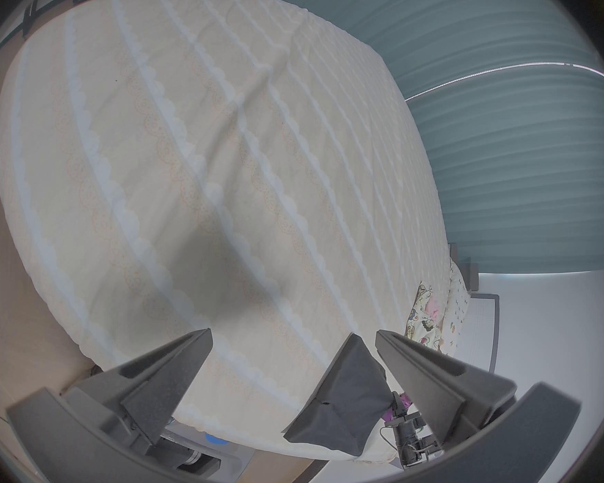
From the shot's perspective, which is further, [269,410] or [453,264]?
[453,264]

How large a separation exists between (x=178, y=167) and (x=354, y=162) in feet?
0.922

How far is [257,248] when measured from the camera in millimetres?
176

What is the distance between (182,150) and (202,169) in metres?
0.025

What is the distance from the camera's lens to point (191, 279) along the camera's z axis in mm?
132

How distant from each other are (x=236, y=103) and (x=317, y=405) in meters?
0.400

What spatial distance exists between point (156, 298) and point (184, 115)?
16.6 cm

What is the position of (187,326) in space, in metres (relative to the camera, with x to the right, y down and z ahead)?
(-0.097, 0.072, 0.125)

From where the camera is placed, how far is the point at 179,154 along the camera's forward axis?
5.00 inches

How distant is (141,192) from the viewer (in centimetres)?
10.8

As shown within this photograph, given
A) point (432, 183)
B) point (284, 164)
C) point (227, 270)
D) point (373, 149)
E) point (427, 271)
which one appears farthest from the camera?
point (432, 183)

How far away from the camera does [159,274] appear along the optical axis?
115 mm

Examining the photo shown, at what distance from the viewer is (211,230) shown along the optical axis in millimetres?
146

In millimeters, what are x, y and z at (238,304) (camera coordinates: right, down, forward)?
(-60, 60, 158)

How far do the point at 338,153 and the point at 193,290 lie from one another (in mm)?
280

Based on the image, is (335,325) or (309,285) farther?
(335,325)

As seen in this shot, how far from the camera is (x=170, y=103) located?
11.8 cm

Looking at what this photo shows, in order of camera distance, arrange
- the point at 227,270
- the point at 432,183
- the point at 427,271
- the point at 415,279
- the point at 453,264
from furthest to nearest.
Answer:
the point at 453,264, the point at 432,183, the point at 427,271, the point at 415,279, the point at 227,270

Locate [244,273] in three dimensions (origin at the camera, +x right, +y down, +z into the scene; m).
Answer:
(-0.055, 0.030, 0.165)

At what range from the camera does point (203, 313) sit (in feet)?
0.445

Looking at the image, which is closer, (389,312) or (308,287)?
(308,287)

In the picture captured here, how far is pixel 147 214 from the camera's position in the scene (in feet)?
0.363

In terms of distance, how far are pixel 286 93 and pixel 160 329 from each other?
316 millimetres
